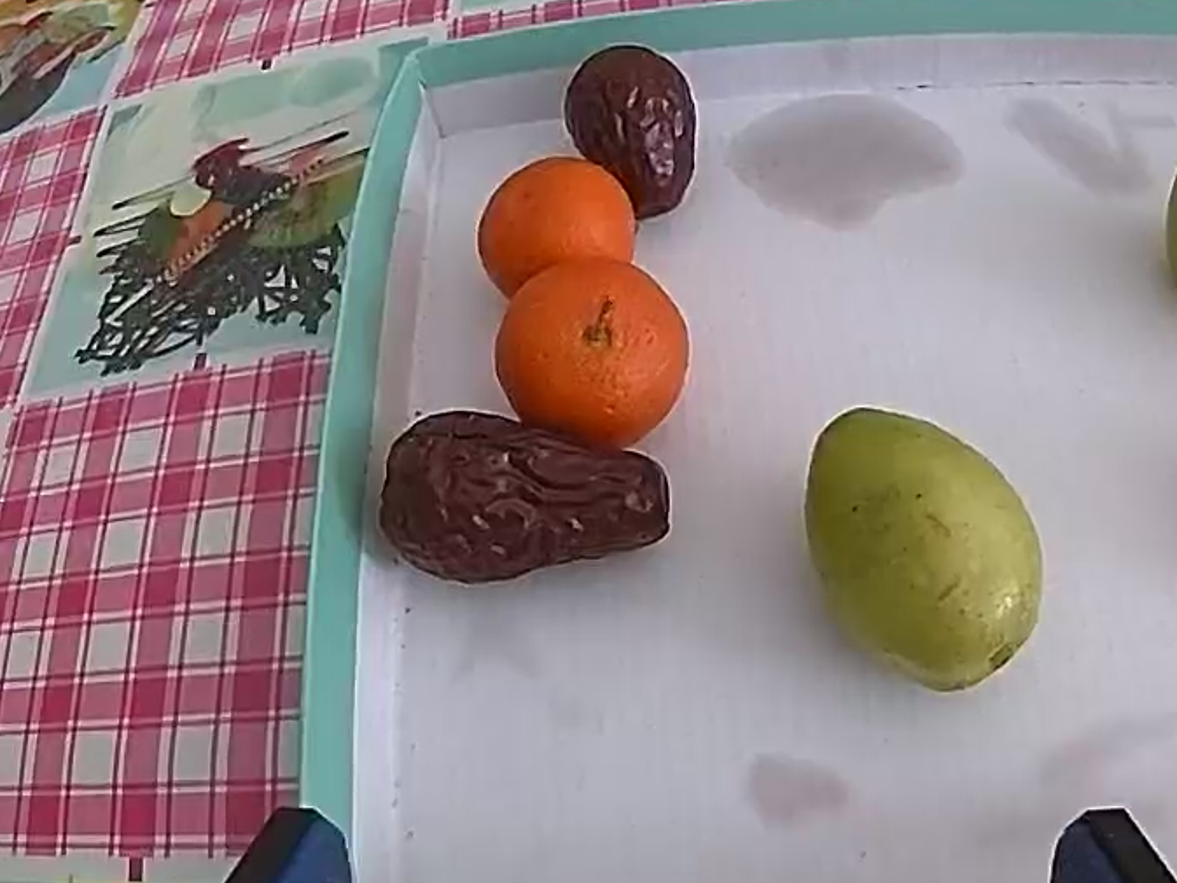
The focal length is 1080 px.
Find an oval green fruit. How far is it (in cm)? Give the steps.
Pixel: (917, 532)
Edge pixels: (807, 485), (1036, 616)
Span in the image = √((1036 - 807)² + (616 - 485)²) = 264 px
Physical span ≈ 4.7 cm
Distance from the camera = focal length · physical span / span in the image = 1080 · 4.7 / 264 = 19.2 cm
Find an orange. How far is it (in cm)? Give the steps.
Pixel: (595, 343)
Edge pixels: (503, 318), (682, 378)
Span in the image = √((682 - 503)² + (378 - 318)²) = 189 px
Physical span ≈ 3.8 cm
Distance from the camera = focal length · physical span / span in the image = 1080 · 3.8 / 189 = 21.7 cm
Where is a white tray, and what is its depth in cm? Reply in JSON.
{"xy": [614, 770], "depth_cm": 19.7}
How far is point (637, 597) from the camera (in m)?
0.213
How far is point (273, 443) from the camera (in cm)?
24.1
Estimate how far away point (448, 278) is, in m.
0.257
